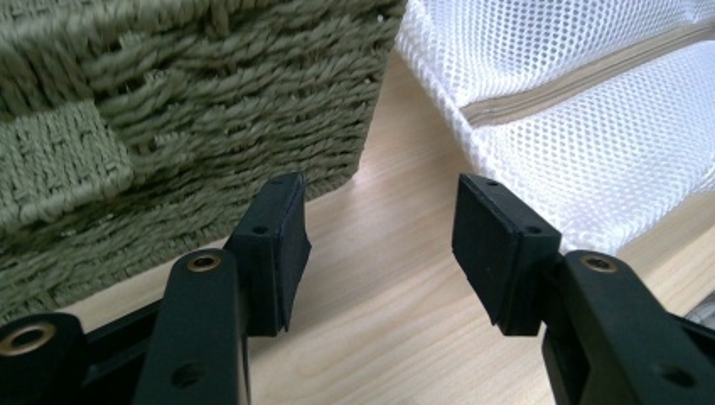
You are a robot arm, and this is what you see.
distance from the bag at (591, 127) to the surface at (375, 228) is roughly 141 mm
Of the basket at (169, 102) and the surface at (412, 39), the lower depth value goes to the basket at (169, 102).
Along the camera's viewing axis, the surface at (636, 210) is 187 mm out.
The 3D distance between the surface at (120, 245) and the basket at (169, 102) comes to 73 mm.
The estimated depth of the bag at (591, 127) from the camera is 210 mm.
